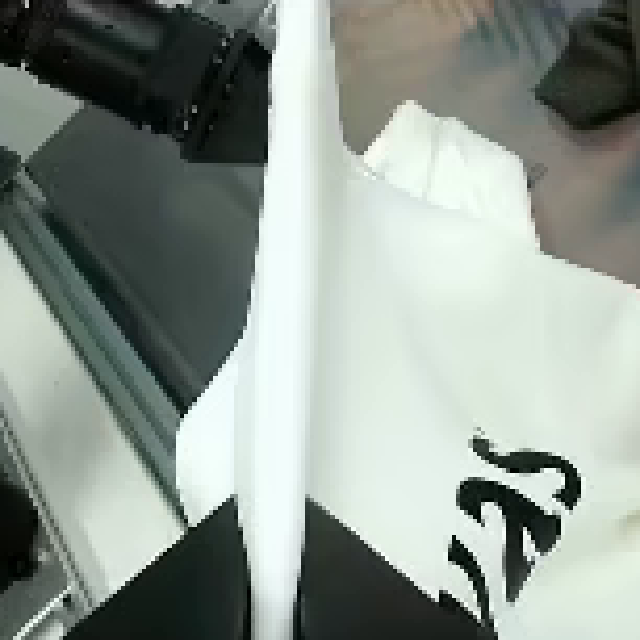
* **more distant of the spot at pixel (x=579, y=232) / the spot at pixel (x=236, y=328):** the spot at pixel (x=236, y=328)
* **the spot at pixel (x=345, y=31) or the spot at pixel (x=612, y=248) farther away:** the spot at pixel (x=345, y=31)
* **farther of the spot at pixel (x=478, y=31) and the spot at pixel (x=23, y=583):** the spot at pixel (x=478, y=31)
